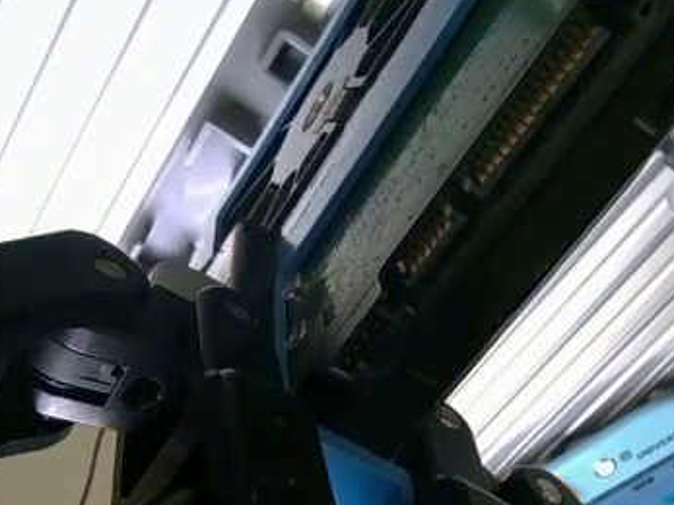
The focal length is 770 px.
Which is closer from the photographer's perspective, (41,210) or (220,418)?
(220,418)

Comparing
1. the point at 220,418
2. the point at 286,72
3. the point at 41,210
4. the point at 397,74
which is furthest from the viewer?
the point at 41,210

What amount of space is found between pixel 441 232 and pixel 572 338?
502mm

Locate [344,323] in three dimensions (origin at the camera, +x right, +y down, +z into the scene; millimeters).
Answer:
(1, 11, 120)

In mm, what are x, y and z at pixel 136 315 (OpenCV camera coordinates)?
(-29, 9, 109)

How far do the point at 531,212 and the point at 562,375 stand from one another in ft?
1.701

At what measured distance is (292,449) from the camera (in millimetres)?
90

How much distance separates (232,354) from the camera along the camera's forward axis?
0.351 feet

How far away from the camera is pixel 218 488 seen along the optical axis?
0.082m

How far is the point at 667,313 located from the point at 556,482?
1.634ft

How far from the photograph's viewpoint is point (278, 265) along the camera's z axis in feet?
0.462

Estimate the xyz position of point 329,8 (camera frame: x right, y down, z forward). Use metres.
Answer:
(-0.006, -0.148, 0.487)

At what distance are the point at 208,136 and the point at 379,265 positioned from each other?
0.396m

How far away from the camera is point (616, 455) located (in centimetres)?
59.1

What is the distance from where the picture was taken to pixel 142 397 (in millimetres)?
109

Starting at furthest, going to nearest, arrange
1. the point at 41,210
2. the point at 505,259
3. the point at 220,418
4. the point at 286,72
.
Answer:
the point at 41,210
the point at 286,72
the point at 505,259
the point at 220,418

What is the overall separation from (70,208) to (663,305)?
0.431 m

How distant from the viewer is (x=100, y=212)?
0.535 m

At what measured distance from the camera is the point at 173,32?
487 mm

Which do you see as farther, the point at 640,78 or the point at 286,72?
the point at 286,72

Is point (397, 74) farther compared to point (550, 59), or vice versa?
point (397, 74)

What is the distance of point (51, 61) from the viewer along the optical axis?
19.39 inches

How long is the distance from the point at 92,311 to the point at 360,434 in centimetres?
4.6
